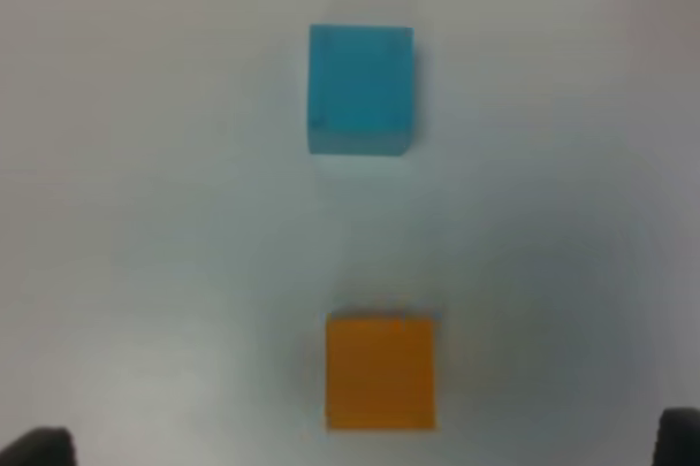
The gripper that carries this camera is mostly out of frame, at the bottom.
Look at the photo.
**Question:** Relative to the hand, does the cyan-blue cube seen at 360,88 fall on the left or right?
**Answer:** Right

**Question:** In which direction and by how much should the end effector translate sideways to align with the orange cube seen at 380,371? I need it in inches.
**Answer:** Right: 0.7 inches

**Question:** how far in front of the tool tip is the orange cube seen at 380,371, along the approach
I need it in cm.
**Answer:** Around 11.8 centimetres

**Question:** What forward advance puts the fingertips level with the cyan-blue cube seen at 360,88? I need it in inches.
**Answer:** Around 6.4 inches

